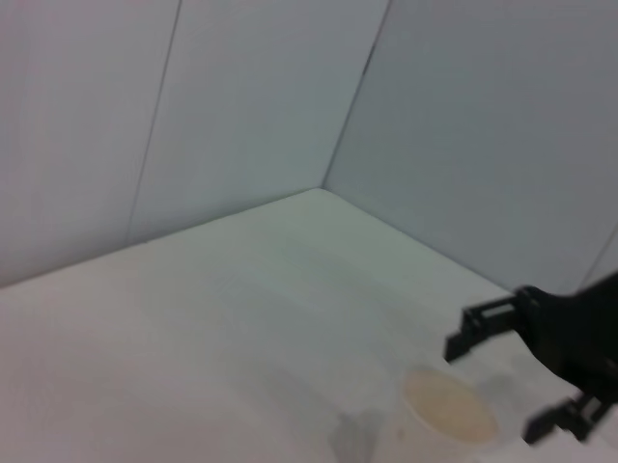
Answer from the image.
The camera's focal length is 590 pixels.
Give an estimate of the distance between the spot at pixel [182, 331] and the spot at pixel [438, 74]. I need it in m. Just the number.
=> 0.493
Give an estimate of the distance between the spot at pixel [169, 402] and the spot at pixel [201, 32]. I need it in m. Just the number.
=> 0.316
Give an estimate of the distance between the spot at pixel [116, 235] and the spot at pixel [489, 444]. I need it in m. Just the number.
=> 0.376
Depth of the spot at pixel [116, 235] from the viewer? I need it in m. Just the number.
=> 0.567
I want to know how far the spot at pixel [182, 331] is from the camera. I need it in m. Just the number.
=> 0.492
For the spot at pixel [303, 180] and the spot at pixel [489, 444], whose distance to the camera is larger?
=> spot at pixel [303, 180]
